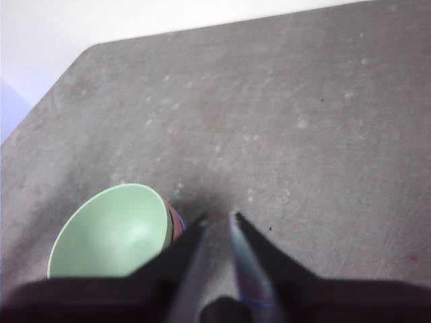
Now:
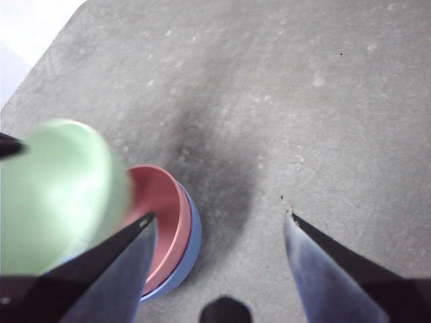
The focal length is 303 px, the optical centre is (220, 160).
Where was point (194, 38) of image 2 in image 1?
[190, 83]
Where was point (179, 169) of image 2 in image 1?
[174, 202]
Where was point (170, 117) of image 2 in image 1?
[166, 153]
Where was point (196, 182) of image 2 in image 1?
[189, 215]
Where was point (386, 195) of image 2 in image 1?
[365, 226]
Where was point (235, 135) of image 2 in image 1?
[227, 171]
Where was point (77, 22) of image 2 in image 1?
[80, 66]
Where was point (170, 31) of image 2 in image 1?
[167, 76]
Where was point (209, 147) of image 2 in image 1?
[203, 182]
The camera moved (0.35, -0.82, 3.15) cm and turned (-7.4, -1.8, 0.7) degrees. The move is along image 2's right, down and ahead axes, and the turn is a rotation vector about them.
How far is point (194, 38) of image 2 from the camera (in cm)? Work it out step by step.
Same point in image 1: (190, 83)
Lens distortion: small
With the camera's turn undone = (190, 83) rotated by (7.4, 1.8, -0.7) degrees = (197, 40)
Disparity in x = 197 − 194 = 3 px, too small to triangulate
Depth ≈ 60.6 cm
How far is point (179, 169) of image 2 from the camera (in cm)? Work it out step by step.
Same point in image 1: (174, 202)
Lens distortion: small
With the camera's turn undone = (174, 202) rotated by (7.4, 1.8, -0.7) degrees = (184, 163)
Disparity in y = 163 − 169 = -6 px, too small to triangulate
Depth ≈ 45.7 cm
